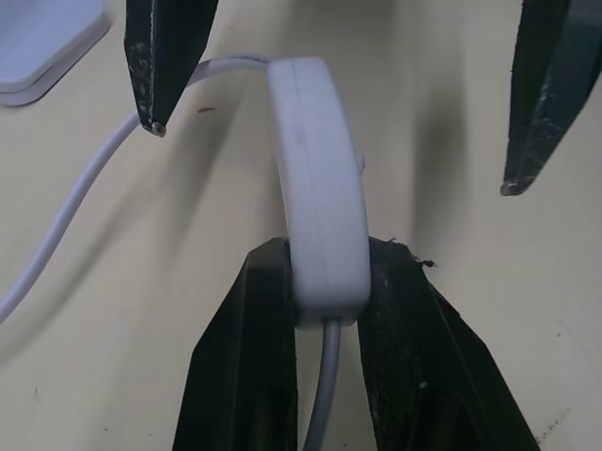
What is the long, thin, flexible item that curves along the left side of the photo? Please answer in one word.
Cable
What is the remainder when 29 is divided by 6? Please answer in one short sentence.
The remainder is 5.
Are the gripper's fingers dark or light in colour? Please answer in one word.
Dark
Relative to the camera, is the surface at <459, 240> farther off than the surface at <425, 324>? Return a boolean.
true
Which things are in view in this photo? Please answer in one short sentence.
The photo shows gripper fingers, an elongated white plastic object with a cable, and part of a white object with rounded corners on a pale surface.
